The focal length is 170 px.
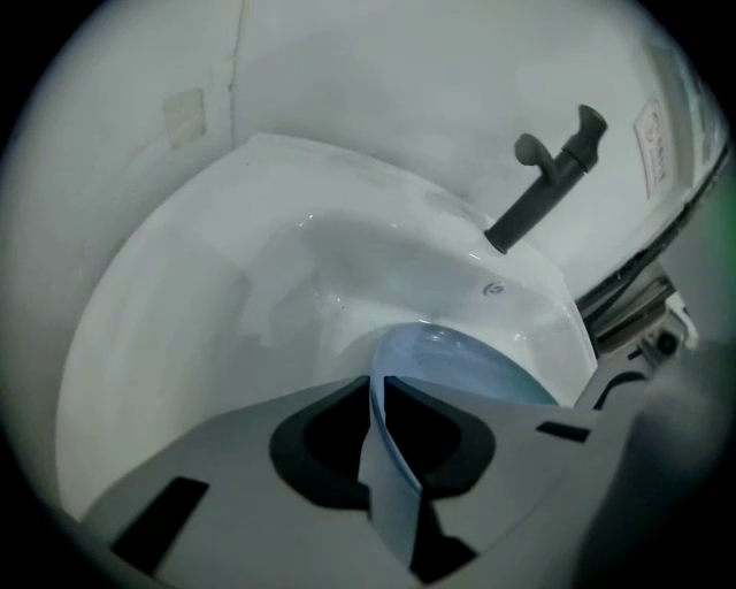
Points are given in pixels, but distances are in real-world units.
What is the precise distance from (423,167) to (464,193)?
7.6 cm

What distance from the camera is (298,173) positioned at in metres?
0.142

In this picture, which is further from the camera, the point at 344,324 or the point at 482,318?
the point at 482,318

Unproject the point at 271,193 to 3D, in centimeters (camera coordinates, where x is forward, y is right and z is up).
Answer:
(12.1, -8.1, 8.4)

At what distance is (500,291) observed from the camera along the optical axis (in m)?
0.213

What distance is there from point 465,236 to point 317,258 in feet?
0.574

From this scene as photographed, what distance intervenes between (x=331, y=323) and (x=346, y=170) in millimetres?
173

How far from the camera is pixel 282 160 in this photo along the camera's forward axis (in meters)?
0.141

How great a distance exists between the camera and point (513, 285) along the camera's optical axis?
207 millimetres

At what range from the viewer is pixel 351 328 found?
0.200m

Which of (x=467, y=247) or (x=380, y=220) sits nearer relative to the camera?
(x=380, y=220)

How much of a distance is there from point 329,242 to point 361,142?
0.154m

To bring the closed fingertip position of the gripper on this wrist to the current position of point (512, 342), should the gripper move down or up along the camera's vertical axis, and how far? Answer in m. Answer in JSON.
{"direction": "down", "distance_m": 0.042}

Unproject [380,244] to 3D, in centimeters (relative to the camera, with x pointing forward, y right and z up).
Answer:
(16.6, 1.0, 4.9)

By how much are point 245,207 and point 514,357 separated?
1.481 ft

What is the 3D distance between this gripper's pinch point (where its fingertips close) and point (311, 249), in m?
0.119

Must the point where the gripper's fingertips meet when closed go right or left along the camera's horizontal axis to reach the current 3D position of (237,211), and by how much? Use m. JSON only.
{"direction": "left", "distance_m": 0.106}

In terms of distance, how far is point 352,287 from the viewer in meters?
0.196

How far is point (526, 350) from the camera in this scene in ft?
0.941

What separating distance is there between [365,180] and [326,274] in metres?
0.113

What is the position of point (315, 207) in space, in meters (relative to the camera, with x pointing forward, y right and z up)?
(0.136, -0.046, 0.074)

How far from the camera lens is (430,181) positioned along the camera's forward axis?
21.6cm

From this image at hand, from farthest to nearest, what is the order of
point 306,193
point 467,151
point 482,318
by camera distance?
1. point 482,318
2. point 467,151
3. point 306,193

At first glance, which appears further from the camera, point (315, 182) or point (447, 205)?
point (447, 205)

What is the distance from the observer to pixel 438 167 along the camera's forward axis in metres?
0.201

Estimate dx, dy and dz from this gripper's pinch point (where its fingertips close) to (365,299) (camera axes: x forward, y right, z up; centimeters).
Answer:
(10.1, -1.3, 4.7)

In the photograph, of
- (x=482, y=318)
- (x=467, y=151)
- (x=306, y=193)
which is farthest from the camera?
(x=482, y=318)
